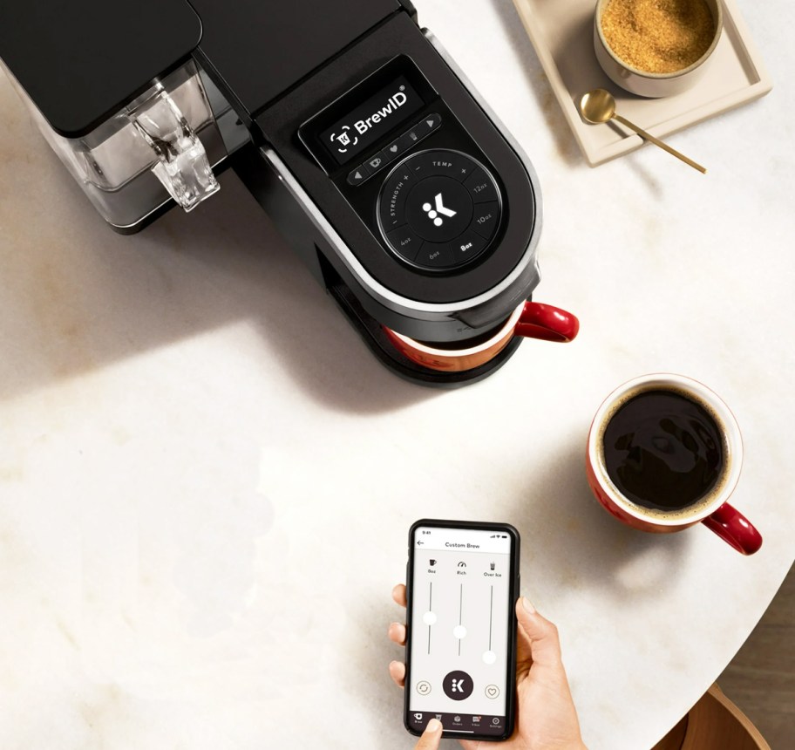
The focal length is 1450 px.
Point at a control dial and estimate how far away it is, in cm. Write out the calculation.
Position in the image: (439, 209)
Edge pixels: (378, 223), (499, 195)
Apparent size = √((499 − 378)² + (223 − 195)²) = 124 px
Physical size ≈ 7.3 cm
Distance from the camera = focal length × physical size / apparent size = 1450 × 7.3 / 124 = 85.4 cm
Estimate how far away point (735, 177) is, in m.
1.026
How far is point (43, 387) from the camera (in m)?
1.007
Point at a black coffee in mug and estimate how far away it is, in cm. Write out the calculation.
Position in the image: (663, 450)
Edge pixels: (618, 408), (708, 492)
Apparent size = √((708 − 618)² + (492 − 408)²) = 123 px
Physical size ≈ 8.1 cm
Distance from the camera = focal length × physical size / apparent size = 1450 × 8.1 / 123 = 95.5 cm
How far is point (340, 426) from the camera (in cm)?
100.7
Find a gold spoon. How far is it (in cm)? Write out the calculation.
Position in the image: (607, 112)
Edge pixels: (582, 97), (706, 171)
Apparent size = √((706 − 582)² + (171 − 97)²) = 144 px
Physical size ≈ 10.1 cm
Distance from the camera = focal length × physical size / apparent size = 1450 × 10.1 / 144 = 101.7 cm
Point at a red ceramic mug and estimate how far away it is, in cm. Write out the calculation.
Position in the image: (495, 344)
Edge pixels: (408, 357), (579, 321)
Apparent size = √((579 − 408)² + (357 − 321)²) = 175 px
Physical size ≈ 11.4 cm
Distance from the camera = focal length × physical size / apparent size = 1450 × 11.4 / 175 = 94.5 cm
